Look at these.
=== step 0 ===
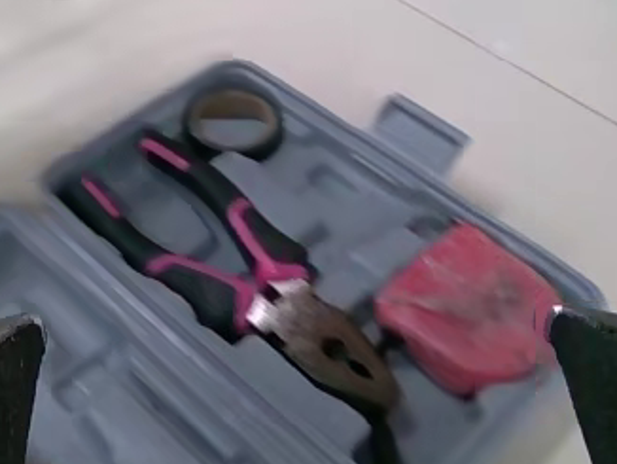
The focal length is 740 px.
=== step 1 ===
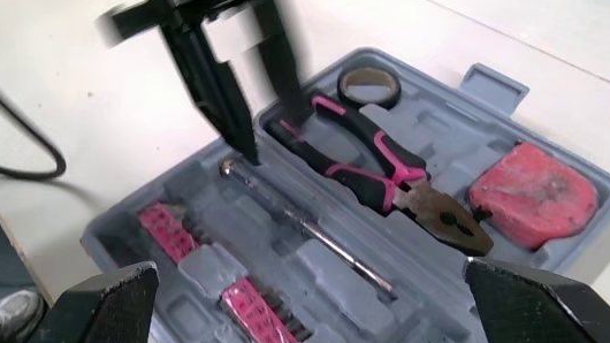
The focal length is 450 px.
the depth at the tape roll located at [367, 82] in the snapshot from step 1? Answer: The depth of the tape roll located at [367, 82] in the snapshot from step 1 is 332 mm.
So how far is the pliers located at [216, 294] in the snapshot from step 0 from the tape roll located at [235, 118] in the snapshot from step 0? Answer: The vector from the pliers located at [216, 294] in the snapshot from step 0 to the tape roll located at [235, 118] in the snapshot from step 0 has a length of 105 mm.
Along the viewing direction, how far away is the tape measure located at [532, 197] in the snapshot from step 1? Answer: The camera is separated from the tape measure located at [532, 197] in the snapshot from step 1 by 246 mm.
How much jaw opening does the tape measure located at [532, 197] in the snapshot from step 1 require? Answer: The real width of the tape measure located at [532, 197] in the snapshot from step 1 is roughly 59 mm.
